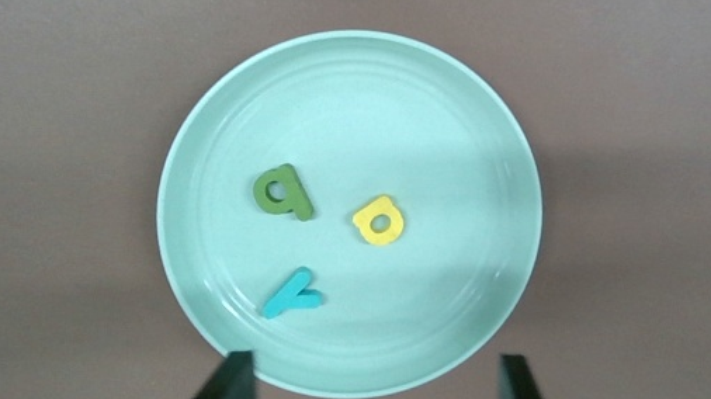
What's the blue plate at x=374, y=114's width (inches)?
7.8 in, roughly.
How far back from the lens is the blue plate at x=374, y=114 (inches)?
11.4 in, roughly.
